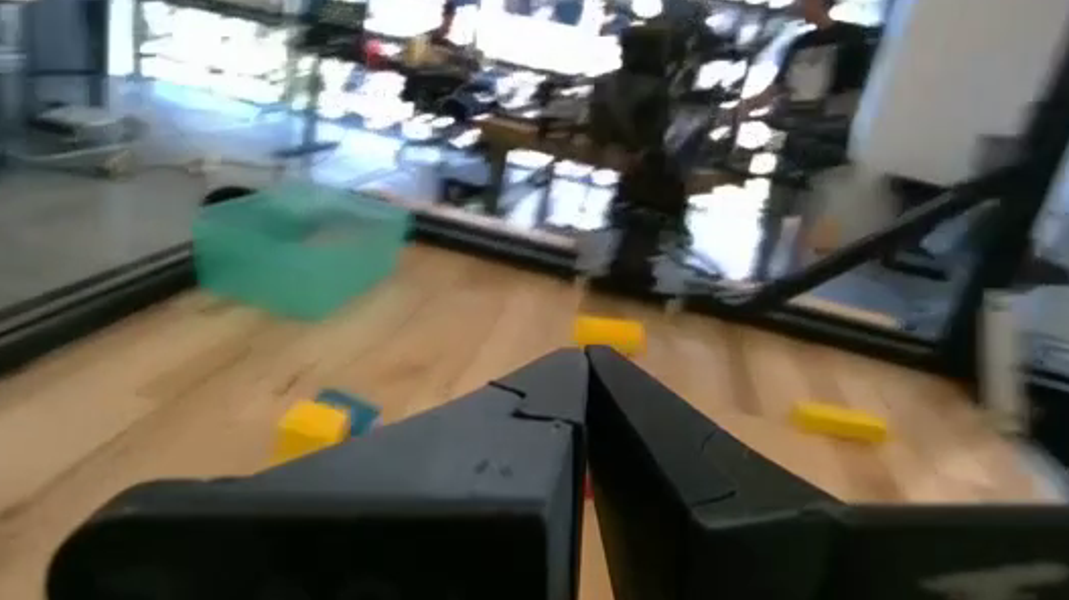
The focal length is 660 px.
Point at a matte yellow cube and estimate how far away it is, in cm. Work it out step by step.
Pixel: (313, 424)
Edges: (278, 436), (345, 414)
Size in the image = sqrt((345 - 278)**2 + (436 - 414)**2) = 71 px
Actual size ~ 3.8 cm
Distance from the camera = focal length * actual size / size in the image = 660 * 3.8 / 71 = 35.3 cm
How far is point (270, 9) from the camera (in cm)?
402.1
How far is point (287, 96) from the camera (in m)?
4.132
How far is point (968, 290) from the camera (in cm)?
68.9
